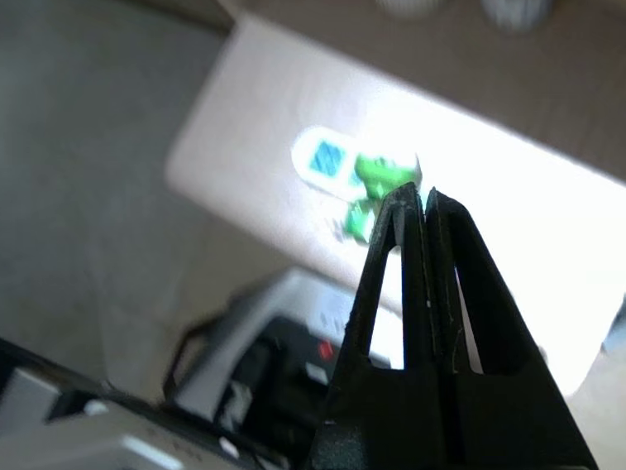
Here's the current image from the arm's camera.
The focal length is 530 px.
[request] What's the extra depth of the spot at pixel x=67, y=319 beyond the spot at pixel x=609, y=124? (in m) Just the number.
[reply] 1.07
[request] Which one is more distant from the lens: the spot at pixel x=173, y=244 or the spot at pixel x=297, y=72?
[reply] spot at pixel x=173, y=244
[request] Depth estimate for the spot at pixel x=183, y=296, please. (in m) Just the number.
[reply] 1.44
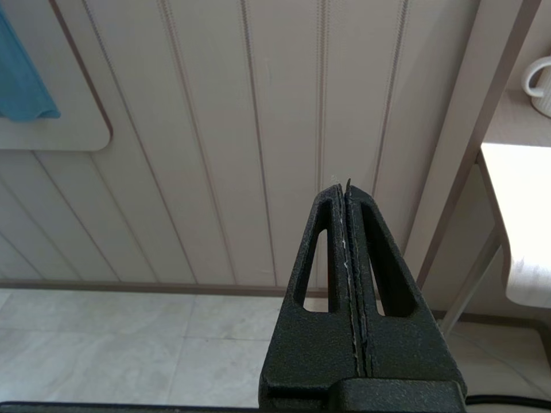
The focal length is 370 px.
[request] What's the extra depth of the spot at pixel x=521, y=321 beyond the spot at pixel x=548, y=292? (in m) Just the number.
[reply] 0.66
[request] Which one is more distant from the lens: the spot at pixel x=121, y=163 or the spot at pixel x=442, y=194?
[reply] spot at pixel x=121, y=163
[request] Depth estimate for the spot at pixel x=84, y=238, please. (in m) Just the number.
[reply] 1.05
